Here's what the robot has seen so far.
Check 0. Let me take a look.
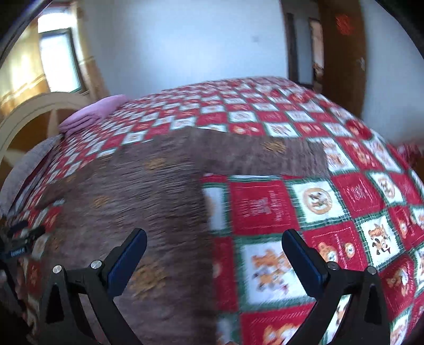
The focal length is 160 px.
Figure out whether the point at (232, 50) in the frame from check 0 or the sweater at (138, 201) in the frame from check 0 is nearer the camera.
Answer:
The sweater at (138, 201) in the frame from check 0.
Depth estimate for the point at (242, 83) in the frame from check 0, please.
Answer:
Around 89.9 cm.
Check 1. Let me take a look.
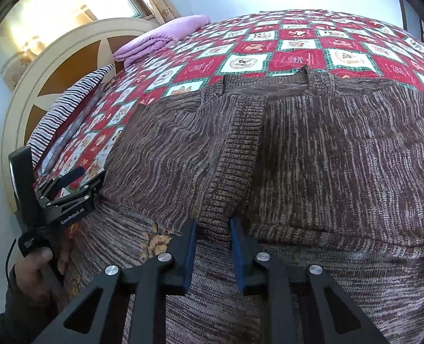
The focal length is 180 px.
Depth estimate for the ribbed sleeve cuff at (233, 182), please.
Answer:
Around 12.7 cm.
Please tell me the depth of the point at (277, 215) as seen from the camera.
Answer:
Around 10.7 cm.
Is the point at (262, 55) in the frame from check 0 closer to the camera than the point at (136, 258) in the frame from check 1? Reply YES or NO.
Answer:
NO.
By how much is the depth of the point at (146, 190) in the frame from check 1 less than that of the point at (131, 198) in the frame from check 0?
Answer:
12.0 cm.
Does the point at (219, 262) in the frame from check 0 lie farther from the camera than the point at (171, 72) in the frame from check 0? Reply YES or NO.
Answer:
NO.
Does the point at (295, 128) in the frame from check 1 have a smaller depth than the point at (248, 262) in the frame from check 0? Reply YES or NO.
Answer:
YES.
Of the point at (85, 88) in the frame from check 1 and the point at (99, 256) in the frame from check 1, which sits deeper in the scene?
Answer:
The point at (85, 88) in the frame from check 1.
